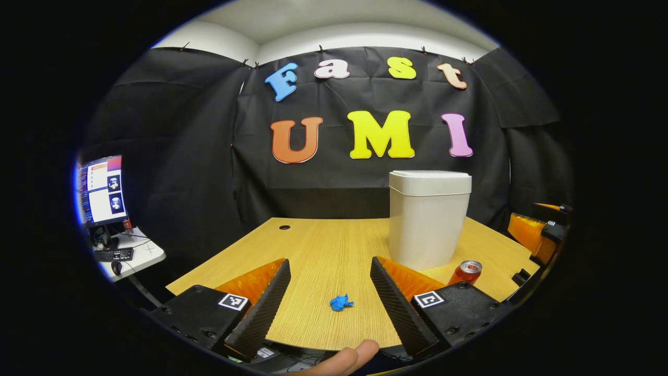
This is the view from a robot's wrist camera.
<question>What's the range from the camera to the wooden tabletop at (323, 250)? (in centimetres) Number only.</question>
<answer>50</answer>
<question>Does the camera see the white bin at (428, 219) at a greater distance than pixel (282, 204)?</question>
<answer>No.</answer>
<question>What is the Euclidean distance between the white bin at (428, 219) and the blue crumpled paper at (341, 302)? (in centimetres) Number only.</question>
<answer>26</answer>
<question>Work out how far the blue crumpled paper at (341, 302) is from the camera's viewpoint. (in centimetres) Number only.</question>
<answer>24</answer>
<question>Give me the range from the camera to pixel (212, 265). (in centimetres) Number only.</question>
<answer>35</answer>
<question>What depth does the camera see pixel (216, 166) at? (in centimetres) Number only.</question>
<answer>72</answer>
